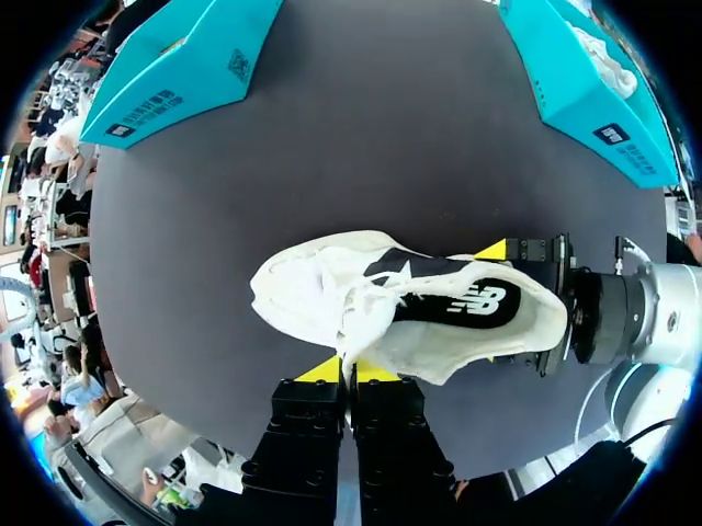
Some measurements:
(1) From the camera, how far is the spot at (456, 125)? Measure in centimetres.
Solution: About 20.8 cm.
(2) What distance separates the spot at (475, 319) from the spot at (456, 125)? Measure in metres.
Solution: About 0.214 m.
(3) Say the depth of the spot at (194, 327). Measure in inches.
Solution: About 11.5 in.
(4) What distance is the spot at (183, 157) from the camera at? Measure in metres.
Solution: About 0.255 m.
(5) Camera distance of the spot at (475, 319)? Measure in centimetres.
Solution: About 19.8 cm.
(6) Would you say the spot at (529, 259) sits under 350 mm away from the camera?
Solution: Yes.
